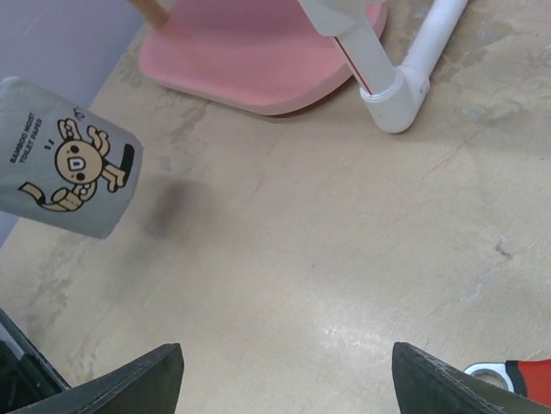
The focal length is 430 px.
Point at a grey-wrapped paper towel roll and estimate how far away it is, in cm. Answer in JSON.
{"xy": [49, 166], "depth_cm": 32.8}
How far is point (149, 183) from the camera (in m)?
0.51
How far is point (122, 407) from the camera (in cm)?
9.1
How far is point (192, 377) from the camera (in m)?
0.36
